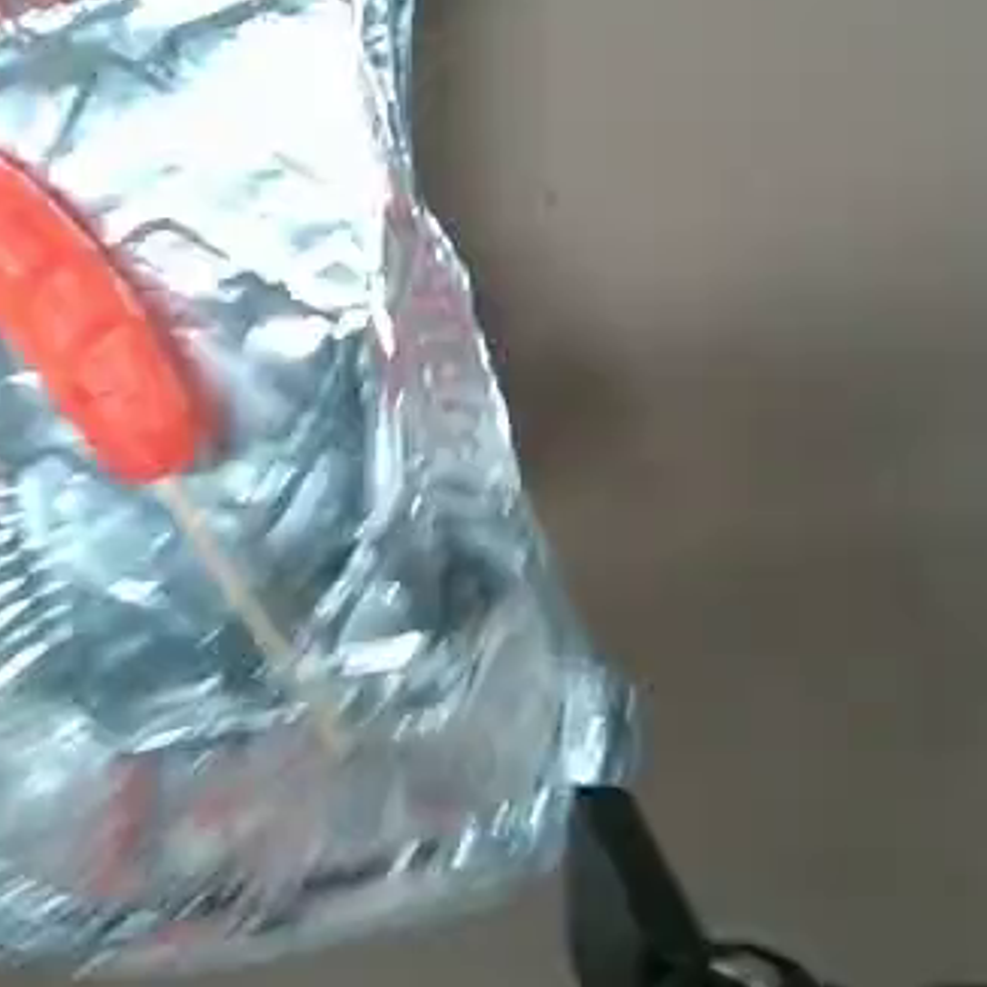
In the plane at right angles to the fingers, the tool must move to align with the sausages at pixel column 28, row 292 by 2.3 inches to the left and 2.6 inches up.
Measured left/right from the fingertips, the wrinkled aluminum foil pan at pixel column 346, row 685 sits 0.5 inches to the right.
Along the tool axis, the sausages sit beyond the tool tip by 4.3 inches.
